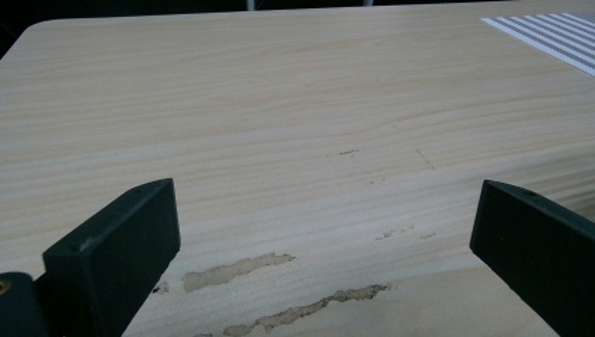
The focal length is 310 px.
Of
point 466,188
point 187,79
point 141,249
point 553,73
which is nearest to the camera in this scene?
point 141,249

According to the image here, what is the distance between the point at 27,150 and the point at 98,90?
0.222 feet

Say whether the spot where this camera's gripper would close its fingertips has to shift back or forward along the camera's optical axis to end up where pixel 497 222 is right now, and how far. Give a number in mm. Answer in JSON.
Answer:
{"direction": "back", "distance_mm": 40}

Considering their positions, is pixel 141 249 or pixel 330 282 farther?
pixel 330 282

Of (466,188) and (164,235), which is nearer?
(164,235)

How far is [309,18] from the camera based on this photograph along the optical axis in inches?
13.64

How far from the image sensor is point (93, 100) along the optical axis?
21.2 cm

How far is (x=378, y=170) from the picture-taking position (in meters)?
0.18

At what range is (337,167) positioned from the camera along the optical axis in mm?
176

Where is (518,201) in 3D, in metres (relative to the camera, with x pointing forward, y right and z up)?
(0.068, 0.050, -0.007)

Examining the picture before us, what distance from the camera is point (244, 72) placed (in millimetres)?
251

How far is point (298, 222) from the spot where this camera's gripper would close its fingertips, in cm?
4.0

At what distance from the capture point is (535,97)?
0.806ft

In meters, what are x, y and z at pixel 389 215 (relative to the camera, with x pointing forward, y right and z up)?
(0.154, 0.046, -0.024)

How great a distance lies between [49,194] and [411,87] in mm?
250

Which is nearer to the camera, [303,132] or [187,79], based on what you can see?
[303,132]

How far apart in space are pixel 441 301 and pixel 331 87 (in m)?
0.17

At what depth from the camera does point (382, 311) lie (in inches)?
4.73

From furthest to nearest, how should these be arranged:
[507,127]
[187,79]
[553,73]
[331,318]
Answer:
1. [553,73]
2. [187,79]
3. [507,127]
4. [331,318]

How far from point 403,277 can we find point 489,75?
229mm

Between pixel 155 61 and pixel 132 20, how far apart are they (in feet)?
0.34

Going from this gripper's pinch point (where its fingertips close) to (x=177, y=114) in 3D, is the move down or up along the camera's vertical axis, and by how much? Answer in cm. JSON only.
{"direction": "up", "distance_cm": 4.4}

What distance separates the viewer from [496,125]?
0.21 m

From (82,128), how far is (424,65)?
275 mm

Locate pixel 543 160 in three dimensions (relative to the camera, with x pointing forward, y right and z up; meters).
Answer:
(0.190, 0.155, 0.005)

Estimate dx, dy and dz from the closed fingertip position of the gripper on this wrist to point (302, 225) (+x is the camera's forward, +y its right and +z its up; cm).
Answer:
(3.4, -0.7, -2.0)

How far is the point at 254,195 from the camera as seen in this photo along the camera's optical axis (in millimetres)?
159
